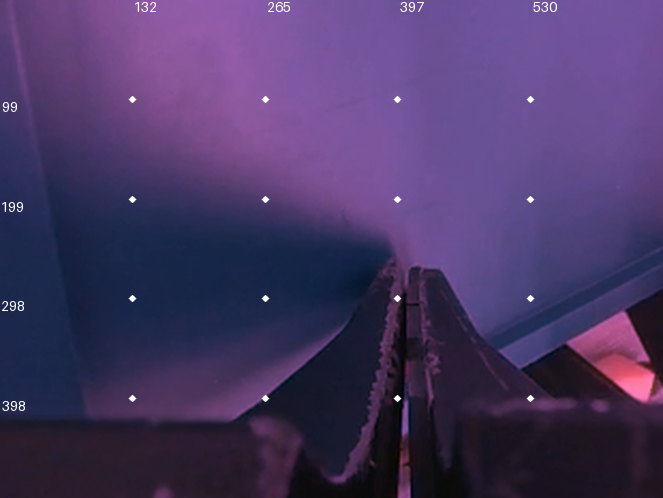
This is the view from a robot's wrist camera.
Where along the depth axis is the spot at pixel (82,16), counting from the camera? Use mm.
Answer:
roughly 103mm
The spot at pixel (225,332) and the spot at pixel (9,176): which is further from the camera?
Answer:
the spot at pixel (225,332)
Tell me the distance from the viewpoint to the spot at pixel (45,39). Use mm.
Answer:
roughly 101mm
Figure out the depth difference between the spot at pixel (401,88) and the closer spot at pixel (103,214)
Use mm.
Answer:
roughly 21mm
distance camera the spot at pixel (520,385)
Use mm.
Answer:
roughly 90mm
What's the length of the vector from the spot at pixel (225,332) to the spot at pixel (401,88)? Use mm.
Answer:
roughly 48mm
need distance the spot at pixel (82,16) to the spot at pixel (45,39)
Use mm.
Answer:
roughly 5mm
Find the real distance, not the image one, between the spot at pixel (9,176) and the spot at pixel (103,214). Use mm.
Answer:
roughly 14mm
